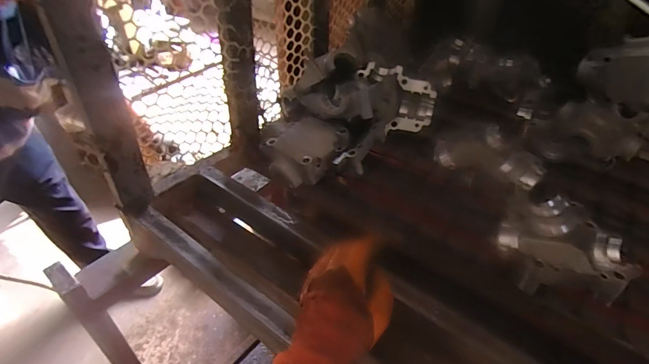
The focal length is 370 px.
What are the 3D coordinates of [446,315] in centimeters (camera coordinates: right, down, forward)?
(13.4, 14.7, 40.7)

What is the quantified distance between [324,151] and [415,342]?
0.295 meters

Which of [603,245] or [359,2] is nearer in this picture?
[603,245]

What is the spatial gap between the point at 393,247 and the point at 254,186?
1.442 feet

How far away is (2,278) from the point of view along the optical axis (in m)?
1.427

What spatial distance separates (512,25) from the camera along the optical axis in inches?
32.97

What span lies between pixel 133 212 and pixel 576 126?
2.387ft

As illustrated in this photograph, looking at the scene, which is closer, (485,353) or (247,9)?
(485,353)

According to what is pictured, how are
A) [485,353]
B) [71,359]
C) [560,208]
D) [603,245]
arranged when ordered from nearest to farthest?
[485,353] < [603,245] < [560,208] < [71,359]

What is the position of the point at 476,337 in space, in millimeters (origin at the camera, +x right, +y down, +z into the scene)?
(161, 165, 391)

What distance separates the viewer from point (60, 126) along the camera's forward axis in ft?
6.648

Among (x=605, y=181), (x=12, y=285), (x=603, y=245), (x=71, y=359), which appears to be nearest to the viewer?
(x=603, y=245)

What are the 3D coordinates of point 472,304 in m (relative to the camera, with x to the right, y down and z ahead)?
(0.171, 0.142, 0.428)

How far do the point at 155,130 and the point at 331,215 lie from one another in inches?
11.36

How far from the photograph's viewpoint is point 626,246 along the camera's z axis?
48.8 cm

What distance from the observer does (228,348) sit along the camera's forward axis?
144.6 cm

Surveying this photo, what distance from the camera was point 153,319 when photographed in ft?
4.784

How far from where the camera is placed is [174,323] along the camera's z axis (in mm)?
1461

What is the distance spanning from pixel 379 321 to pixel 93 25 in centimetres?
42.8

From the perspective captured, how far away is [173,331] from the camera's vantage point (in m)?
1.436

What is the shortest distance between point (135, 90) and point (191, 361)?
1200 millimetres

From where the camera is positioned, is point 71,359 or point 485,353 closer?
point 485,353

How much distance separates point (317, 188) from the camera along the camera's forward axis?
579mm
